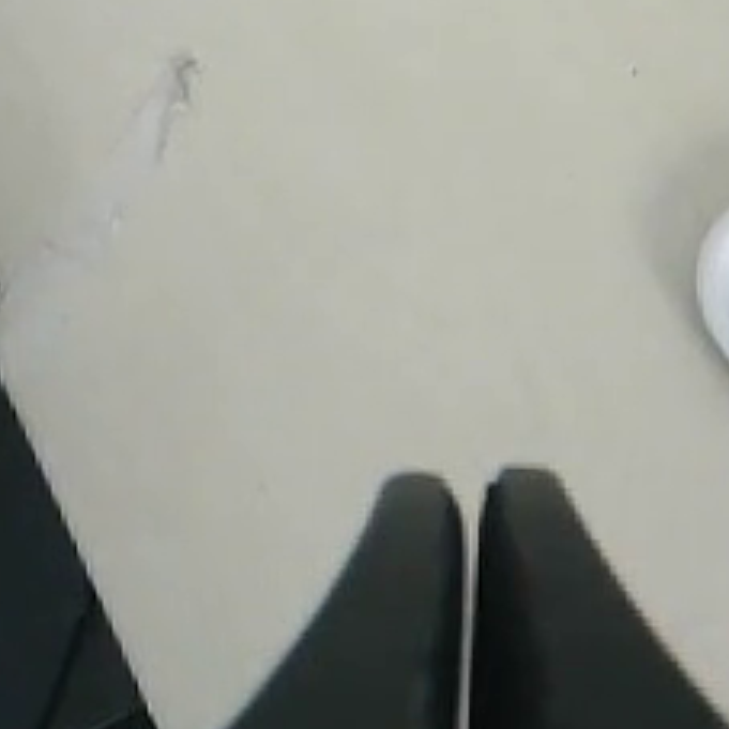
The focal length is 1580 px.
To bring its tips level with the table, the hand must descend 27 cm.
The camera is 39 cm above the table.
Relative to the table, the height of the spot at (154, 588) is 0 cm.
